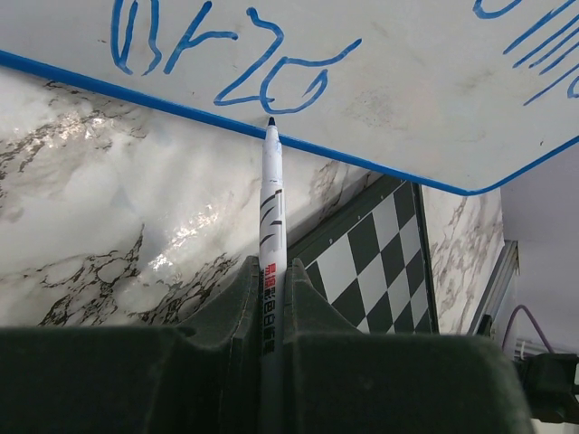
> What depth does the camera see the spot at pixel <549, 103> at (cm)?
17.5 centimeters.
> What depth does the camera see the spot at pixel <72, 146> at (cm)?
13.4 centimeters.
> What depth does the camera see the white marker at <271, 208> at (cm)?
13.3 centimeters.
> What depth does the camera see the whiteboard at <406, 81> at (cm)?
14.6 centimeters.
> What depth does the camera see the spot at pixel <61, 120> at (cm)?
13.1 centimeters.
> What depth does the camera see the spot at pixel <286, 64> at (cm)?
12.8 centimeters.
